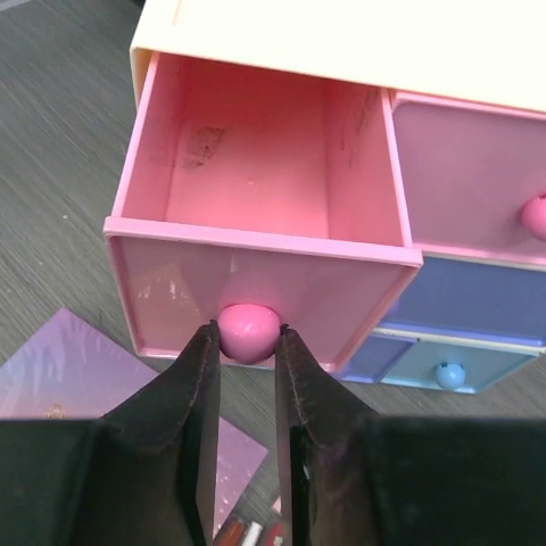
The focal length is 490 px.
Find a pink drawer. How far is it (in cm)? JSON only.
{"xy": [231, 182], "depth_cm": 19.3}
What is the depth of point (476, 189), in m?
0.176
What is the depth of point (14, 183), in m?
0.403
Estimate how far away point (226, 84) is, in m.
0.222
